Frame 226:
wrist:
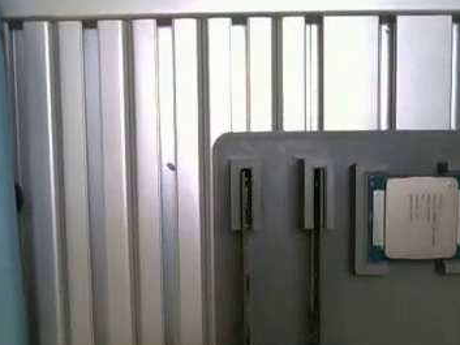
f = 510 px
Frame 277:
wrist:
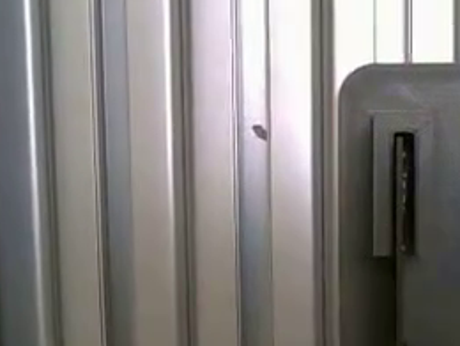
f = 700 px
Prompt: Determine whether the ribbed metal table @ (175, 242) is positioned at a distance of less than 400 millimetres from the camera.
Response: Yep

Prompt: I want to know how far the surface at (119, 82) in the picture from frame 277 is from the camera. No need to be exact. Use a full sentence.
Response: The surface at (119, 82) in the picture from frame 277 has a depth from the camera of 212 millimetres.

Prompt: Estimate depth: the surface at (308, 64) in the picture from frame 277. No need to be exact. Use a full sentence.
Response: The distance between the lens and the surface at (308, 64) in the picture from frame 277 is 200 millimetres.

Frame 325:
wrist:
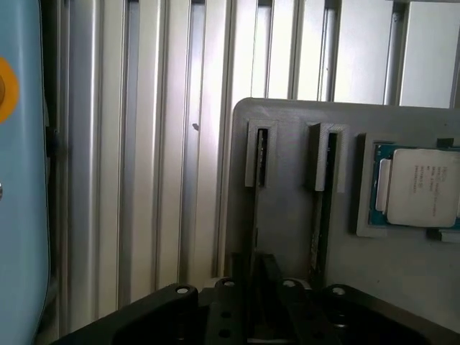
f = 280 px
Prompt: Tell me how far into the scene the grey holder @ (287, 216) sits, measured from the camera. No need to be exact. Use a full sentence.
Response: The camera is separated from the grey holder @ (287, 216) by 169 millimetres.

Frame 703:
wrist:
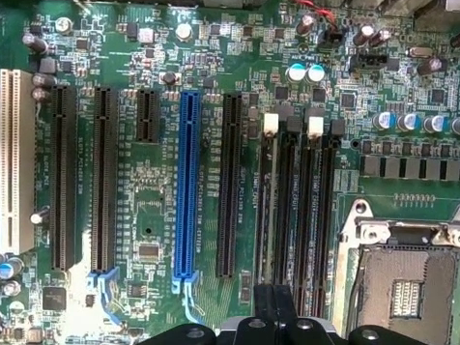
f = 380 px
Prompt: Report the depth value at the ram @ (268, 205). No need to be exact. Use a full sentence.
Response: Relative to the camera, the ram @ (268, 205) sits at a depth of 190 millimetres.

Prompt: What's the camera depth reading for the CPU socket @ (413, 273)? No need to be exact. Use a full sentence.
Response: The depth of the CPU socket @ (413, 273) is 192 millimetres.

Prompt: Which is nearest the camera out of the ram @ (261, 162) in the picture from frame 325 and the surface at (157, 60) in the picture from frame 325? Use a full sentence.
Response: Measured from the camera, the closer of the ram @ (261, 162) in the picture from frame 325 and the surface at (157, 60) in the picture from frame 325 is the ram @ (261, 162) in the picture from frame 325.

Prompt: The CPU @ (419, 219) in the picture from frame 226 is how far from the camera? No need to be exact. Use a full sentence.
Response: The distance from the camera to the CPU @ (419, 219) in the picture from frame 226 comes out to 262 millimetres.

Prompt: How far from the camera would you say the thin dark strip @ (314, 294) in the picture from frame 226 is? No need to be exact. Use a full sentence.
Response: The camera is separated from the thin dark strip @ (314, 294) in the picture from frame 226 by 263 millimetres.

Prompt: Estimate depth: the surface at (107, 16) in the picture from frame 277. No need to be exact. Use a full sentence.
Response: From the lens, the surface at (107, 16) in the picture from frame 277 is about 212 millimetres away.

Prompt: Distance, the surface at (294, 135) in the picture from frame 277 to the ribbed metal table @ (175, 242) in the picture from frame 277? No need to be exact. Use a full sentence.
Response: From the surface at (294, 135) in the picture from frame 277 to the ribbed metal table @ (175, 242) in the picture from frame 277 it is 46 millimetres.

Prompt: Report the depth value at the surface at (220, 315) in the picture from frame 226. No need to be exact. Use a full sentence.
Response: By my estimate, the surface at (220, 315) in the picture from frame 226 is 277 millimetres from the camera.

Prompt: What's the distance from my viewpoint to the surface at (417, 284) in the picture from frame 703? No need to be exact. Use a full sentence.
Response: From where the picture was taken, the surface at (417, 284) in the picture from frame 703 is about 192 millimetres away.

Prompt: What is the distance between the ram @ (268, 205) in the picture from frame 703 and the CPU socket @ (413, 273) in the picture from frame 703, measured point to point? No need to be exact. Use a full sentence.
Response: The real-world distance between the ram @ (268, 205) in the picture from frame 703 and the CPU socket @ (413, 273) in the picture from frame 703 is approximately 84 millimetres.

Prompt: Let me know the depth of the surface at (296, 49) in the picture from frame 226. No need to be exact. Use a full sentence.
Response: The surface at (296, 49) in the picture from frame 226 has a depth from the camera of 284 millimetres.

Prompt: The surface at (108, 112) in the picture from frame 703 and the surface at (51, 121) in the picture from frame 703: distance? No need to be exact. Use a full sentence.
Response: A straight line from the surface at (108, 112) in the picture from frame 703 to the surface at (51, 121) in the picture from frame 703 would be 27 millimetres long.

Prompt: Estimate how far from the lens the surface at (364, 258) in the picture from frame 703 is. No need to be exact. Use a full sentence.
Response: The photo places the surface at (364, 258) in the picture from frame 703 at a depth of 191 millimetres.

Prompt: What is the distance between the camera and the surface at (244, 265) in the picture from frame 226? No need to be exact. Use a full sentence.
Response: The depth of the surface at (244, 265) in the picture from frame 226 is 272 millimetres.

